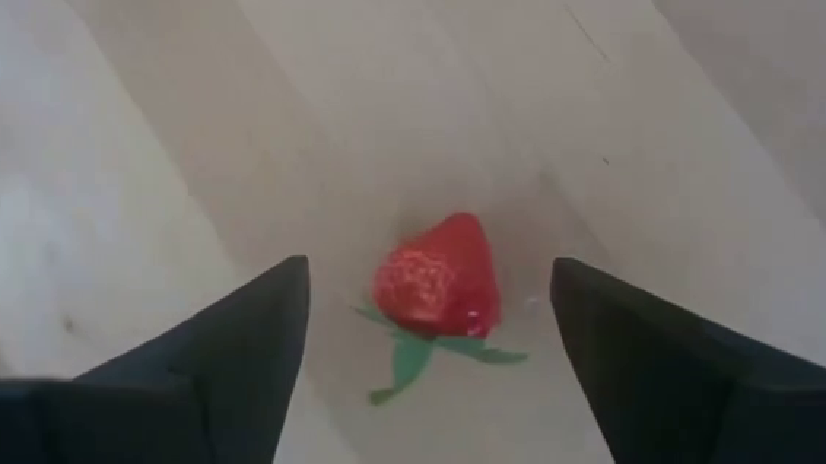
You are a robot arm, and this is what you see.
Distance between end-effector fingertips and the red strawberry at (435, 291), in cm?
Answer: 0.3
